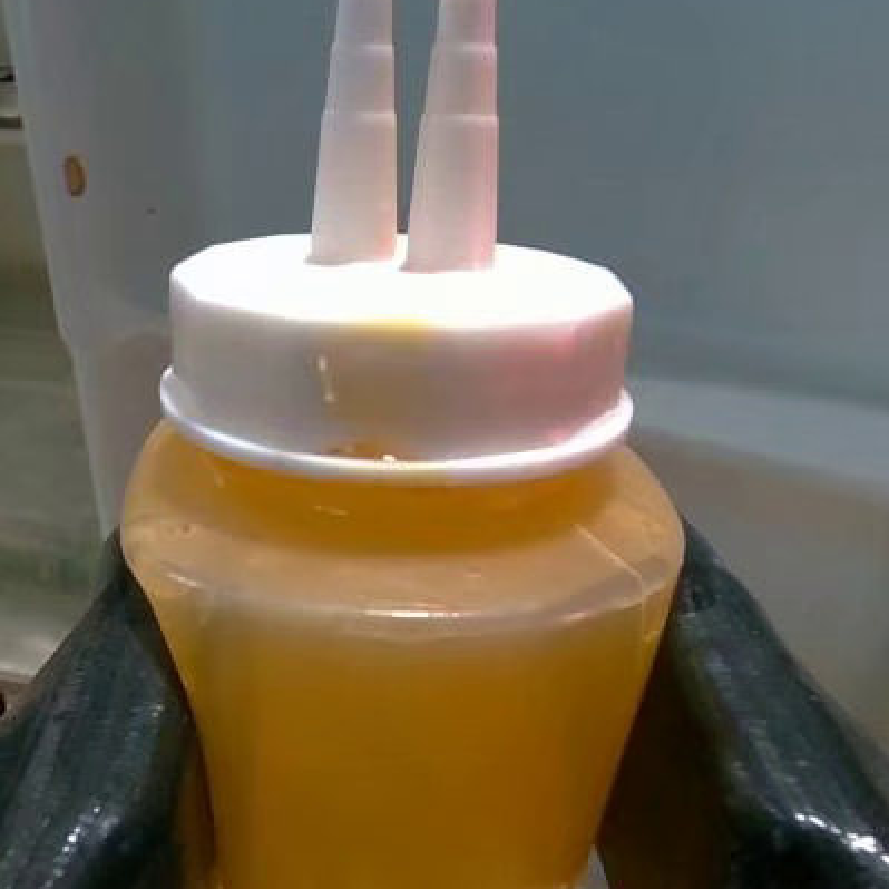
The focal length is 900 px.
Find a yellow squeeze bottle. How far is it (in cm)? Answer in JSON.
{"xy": [399, 544], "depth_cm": 6.0}
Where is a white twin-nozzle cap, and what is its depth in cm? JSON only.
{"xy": [362, 353], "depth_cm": 5.7}
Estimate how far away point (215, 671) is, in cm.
6.2
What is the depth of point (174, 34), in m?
0.344
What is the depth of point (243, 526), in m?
0.063
